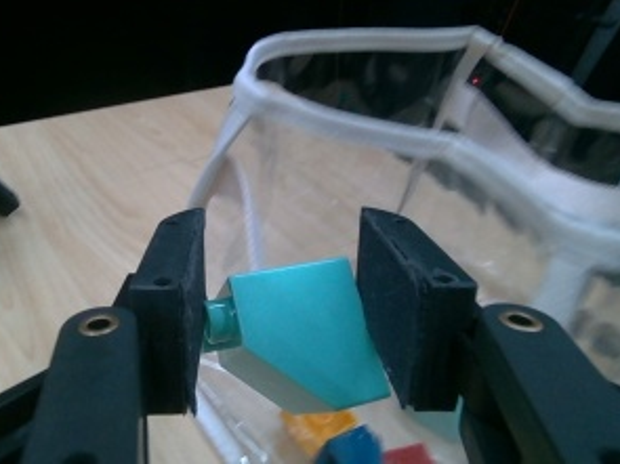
What depth would a depth sensor at the camera report for the teal toy block @ 286,334? Reply in plain English.
=> In camera coordinates, the teal toy block @ 286,334 has a depth of 9.5 cm.
What's the teal toy block @ 286,334's width? Reply in plain English.
=> From the image, the width of the teal toy block @ 286,334 is estimated at 3.2 cm.
